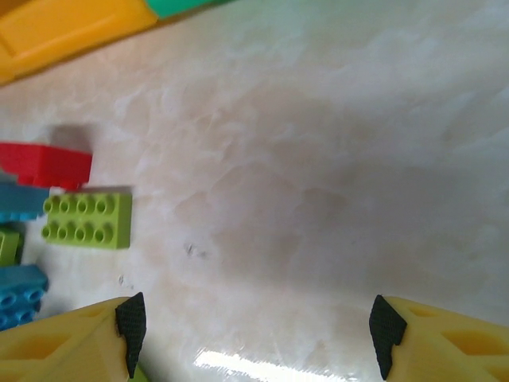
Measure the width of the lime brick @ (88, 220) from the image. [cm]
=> approx. 3.1 cm
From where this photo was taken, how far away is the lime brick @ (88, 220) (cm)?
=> approx. 18.3 cm
